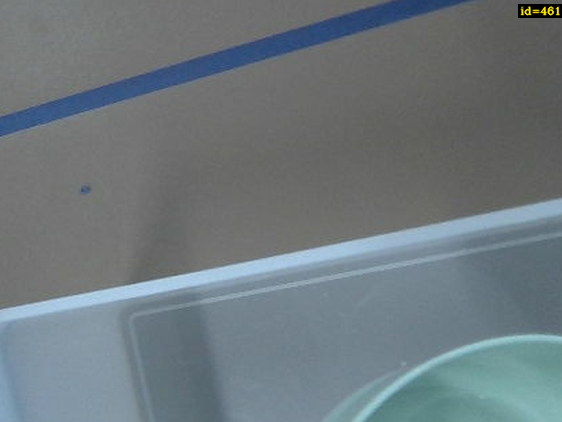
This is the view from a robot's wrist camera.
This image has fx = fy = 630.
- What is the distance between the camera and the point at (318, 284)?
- About 11 inches.
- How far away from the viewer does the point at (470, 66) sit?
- Somewhere near 11 inches.
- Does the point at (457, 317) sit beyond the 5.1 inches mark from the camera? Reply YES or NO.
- YES
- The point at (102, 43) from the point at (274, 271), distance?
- Close to 7 inches.
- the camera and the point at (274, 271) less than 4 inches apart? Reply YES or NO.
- NO
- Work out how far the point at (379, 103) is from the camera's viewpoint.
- Around 11 inches.
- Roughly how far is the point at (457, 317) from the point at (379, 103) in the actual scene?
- My estimate is 4 inches.
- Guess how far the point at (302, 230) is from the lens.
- Close to 12 inches.
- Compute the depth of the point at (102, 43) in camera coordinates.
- About 12 inches from the camera.
